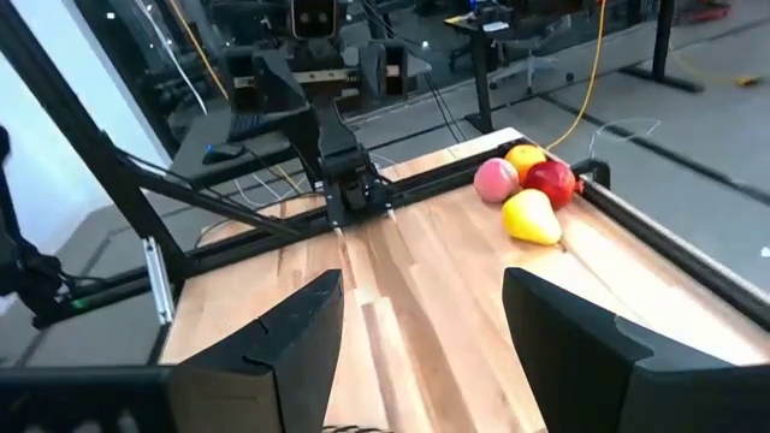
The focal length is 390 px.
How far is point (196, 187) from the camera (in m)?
1.01
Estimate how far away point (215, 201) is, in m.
0.70
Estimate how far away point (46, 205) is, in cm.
276.6
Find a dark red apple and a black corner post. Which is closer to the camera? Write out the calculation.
Dark red apple: at (549, 178), depth ≈ 62.5 cm
Black corner post: at (22, 49), depth ≈ 51.4 cm
Depths: 51.4 < 62.5
Closer: black corner post
